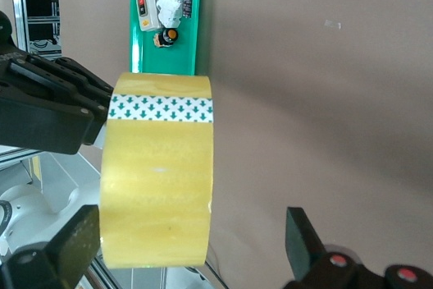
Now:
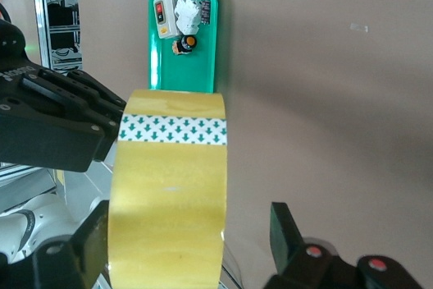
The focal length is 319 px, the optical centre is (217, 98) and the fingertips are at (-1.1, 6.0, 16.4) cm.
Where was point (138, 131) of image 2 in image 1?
[127, 110]
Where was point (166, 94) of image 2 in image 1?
[153, 77]
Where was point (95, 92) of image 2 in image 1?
[83, 78]
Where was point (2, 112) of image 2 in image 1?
out of view
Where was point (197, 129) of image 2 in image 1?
[184, 108]
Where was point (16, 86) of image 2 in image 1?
[4, 71]
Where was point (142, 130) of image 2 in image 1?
[131, 108]
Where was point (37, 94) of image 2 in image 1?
[25, 78]
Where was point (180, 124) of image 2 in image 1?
[168, 103]
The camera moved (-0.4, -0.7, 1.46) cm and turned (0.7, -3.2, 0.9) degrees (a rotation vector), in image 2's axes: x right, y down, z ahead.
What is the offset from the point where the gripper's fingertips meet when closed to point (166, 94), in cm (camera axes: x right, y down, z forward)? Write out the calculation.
In image 1: (153, 77)
Lens distortion: small
Without the rotation = (153, 77) rotated by (-0.7, 3.2, -0.9) degrees = (171, 82)
Parallax in y = 82 - 94 = -12 px
Pixels from centre = 82 - 98 = -16 px
Depth = (focal length * move down - pixels from centre * move ahead) / parallax = (319 * (-0.7) - (-16) * 1.46) / (-12) = (-223.3 - (-23.36)) / (-12) = -199.94 / (-12) = 16.7 cm
Right of the camera = (x - centre x) * depth / focal length = (166 - 217) * 16.7 / 319 = -2.7 cm
Down from the camera = (y - centre y) * depth / focal length = (94 - 98) * 16.7 / 319 = -0.2 cm
From the fingertips = (right, down, depth) - fingertips = (-2.7, -0.2, 16.7) - (-1.1, 6.0, 16.4) = (-1.6, -6.2, 0.3) cm
Between the fingers? no
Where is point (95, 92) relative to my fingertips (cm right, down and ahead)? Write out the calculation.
In image 1: (83, 78)
Lens distortion: small
Without the rotation = (83, 78) rotated by (-0.7, 3.2, -0.9) degrees = (103, 84)
Parallax in x = 103 - 95 = 8 px, too small to triangulate
Estimated depth ~ 24.8 cm
Right of the camera = (x - centre x) * depth / focal length = (95 - 217) * 24.8 / 319 = -9.5 cm
Down from the camera = (y - centre y) * depth / focal length = (92 - 98) * 24.8 / 319 = -0.5 cm
From the fingertips = (right, down, depth) - fingertips = (-9.5, -0.5, 24.8) - (-1.1, 6.0, 16.4) = (-8.4, -6.5, 8.4) cm
Between the fingers? no
